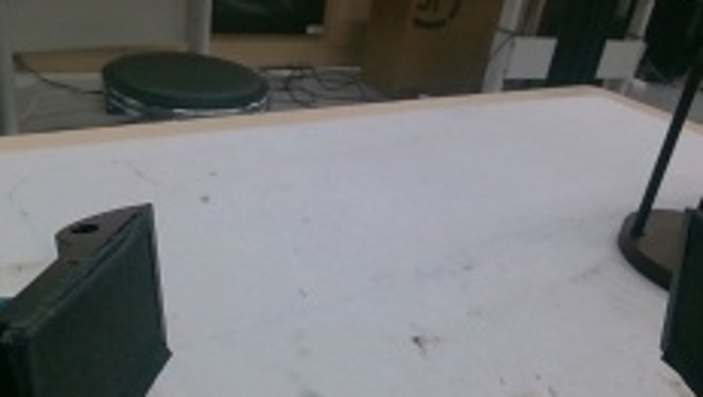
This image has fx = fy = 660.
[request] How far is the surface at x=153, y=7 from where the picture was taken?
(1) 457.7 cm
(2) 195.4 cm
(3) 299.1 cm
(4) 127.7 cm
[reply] 2
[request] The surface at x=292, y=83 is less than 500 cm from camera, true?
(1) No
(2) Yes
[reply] 2
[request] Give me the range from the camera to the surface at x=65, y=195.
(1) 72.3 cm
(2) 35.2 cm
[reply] 2
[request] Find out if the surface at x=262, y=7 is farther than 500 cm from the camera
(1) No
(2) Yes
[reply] 1
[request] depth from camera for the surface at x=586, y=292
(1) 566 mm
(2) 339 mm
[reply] 2
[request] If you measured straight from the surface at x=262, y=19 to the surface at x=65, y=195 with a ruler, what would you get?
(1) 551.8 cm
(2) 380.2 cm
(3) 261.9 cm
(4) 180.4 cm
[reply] 3
